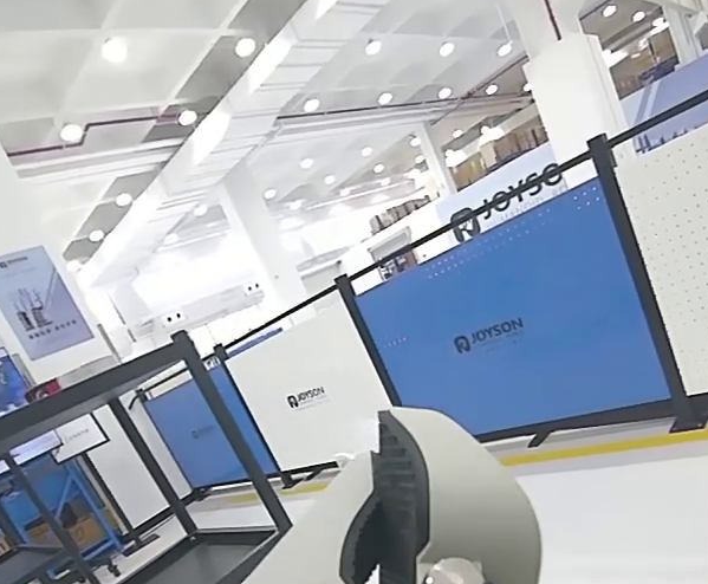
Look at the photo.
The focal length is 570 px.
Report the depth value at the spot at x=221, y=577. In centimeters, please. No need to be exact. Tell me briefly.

In camera coordinates, the spot at x=221, y=577 has a depth of 79 centimeters.

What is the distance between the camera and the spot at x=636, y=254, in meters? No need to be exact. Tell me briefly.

The spot at x=636, y=254 lies at roughly 2.10 meters from the camera.

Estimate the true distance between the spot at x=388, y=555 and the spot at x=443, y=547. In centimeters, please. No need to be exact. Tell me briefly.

Going straight from the spot at x=388, y=555 to the spot at x=443, y=547 covers 2 centimeters.

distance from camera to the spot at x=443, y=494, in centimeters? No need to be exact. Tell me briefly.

The spot at x=443, y=494 has a depth from the camera of 9 centimeters.

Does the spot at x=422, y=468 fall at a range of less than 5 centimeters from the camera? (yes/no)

no

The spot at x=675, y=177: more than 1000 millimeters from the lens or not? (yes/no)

yes

